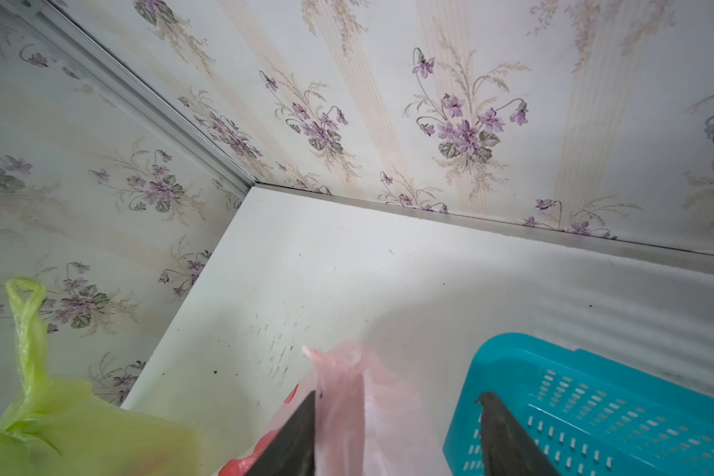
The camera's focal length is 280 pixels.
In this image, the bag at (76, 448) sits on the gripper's left.
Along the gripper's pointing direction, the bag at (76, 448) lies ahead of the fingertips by 10 centimetres.
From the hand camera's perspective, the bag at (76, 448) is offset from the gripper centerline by 21 centimetres down.
